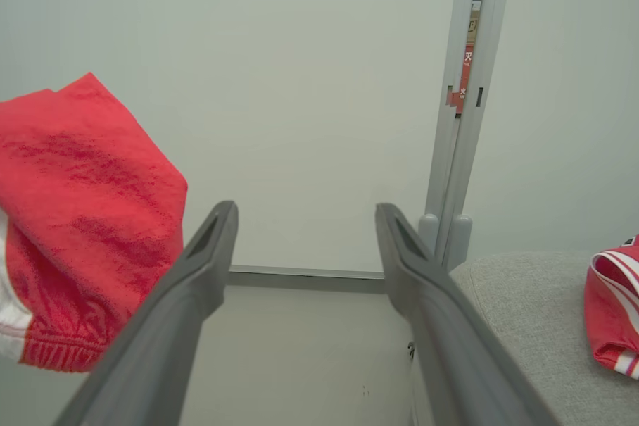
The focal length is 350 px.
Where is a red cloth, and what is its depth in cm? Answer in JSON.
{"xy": [36, 257], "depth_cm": 15.7}
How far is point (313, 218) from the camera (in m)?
0.764
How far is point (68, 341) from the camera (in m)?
0.152
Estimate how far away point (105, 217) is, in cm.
16.9
